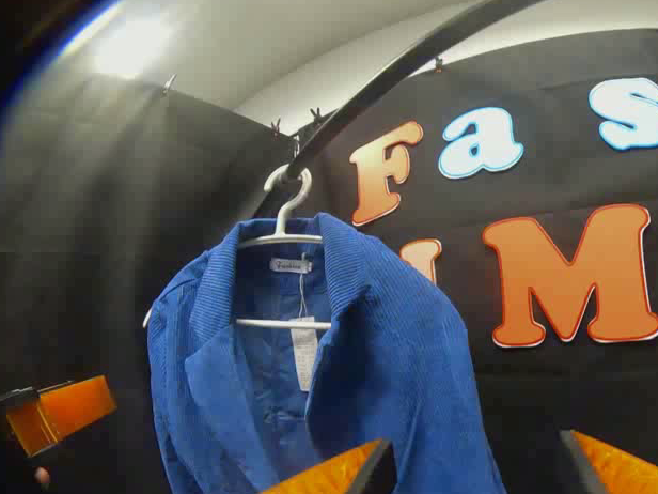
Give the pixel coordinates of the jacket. <341, 404>
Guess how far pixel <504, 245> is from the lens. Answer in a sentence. The estimated depth of pixel <504, 245> from the camera is 659 millimeters.
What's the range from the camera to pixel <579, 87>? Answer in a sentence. In this image, the depth of pixel <579, 87> is roughly 583 millimeters.
